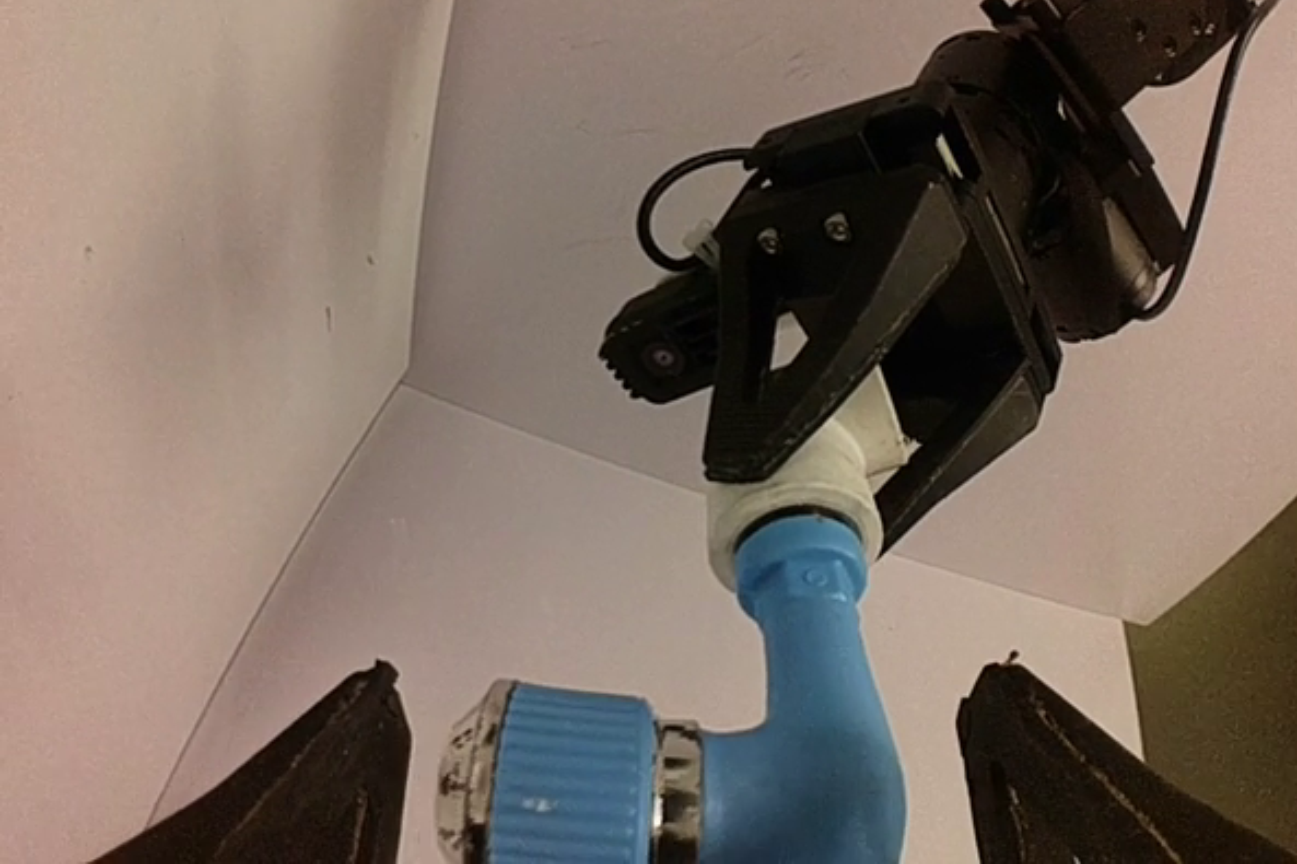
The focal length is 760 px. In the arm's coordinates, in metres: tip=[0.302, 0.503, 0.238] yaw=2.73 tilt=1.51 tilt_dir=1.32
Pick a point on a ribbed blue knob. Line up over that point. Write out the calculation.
Ribbed blue knob: pixel (571, 799)
Spot straight below the gripper: (700, 717)
Error right in the picture ≈ -0.006 m
Error up in the picture ≈ 0.015 m (as if seen from straight overhead; perspective puts the point's pixel below the landing spot)
Picture right, in the arm's axes = (cos(yaw), sin(yaw)) = (cos(2.73), sin(2.73)) = (-0.916, 0.400)
Picture up, in the arm's axes = (-sin(yaw), cos(yaw)) = (-0.400, -0.916)
Move = error right * picture right + error up * picture up = -0.006 * (-0.916, 0.400) + 0.015 * (-0.400, -0.916) = (-0.001, -0.016) m
New position = tip + move = (0.302, 0.503) + (-0.001, -0.016) = (0.301, 0.487) m
Distance to move = sqrt((-0.001)^2 + (-0.016)^2) = 0.016 m
Lined up before moving (within 0.02 m)? 0.016 < 0.02, so yes
